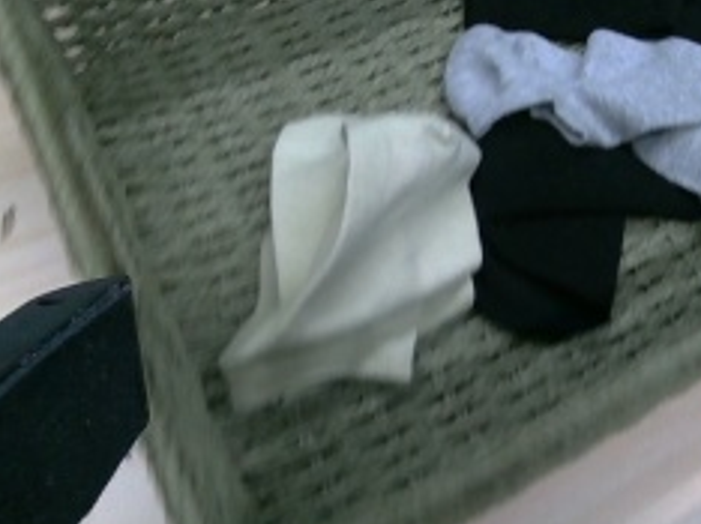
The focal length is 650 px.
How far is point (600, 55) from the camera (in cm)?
31.1
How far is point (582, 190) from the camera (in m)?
0.278
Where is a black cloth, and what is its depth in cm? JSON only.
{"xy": [558, 193], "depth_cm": 27.7}
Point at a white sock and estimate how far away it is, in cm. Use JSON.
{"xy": [369, 247], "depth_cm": 25.2}
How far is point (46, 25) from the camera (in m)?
0.272
